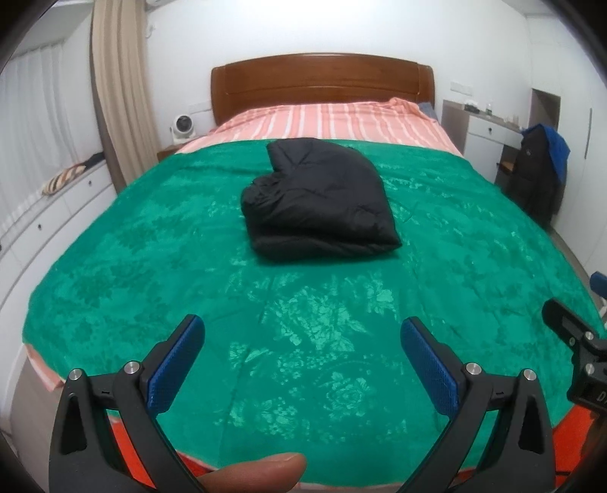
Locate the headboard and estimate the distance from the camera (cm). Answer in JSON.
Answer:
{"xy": [323, 82], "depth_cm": 151.1}

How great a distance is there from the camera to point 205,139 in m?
1.470

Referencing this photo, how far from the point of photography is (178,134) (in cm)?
182.0

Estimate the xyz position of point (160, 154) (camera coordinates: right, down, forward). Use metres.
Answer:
(-1.314, -0.909, 1.775)

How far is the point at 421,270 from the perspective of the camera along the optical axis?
391 mm

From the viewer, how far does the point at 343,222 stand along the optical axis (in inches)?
15.86

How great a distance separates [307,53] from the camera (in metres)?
1.392

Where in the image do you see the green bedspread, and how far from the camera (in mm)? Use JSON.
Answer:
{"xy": [304, 341], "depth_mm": 310}

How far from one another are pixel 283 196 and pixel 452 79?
2.242m

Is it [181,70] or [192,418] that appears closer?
[192,418]

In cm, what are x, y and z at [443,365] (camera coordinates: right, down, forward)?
(5.5, 4.4, 6.9)

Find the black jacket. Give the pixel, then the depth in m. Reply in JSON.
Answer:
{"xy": [319, 201], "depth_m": 0.423}

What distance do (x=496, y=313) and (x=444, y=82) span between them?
2.204m

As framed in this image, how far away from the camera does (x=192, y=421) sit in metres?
0.218

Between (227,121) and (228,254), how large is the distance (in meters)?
1.717

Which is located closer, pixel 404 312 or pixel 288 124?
pixel 404 312

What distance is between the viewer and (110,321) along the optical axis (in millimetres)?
354

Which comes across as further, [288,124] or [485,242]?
[288,124]

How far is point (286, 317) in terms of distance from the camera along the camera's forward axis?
0.346 meters

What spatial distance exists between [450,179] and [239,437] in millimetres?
984
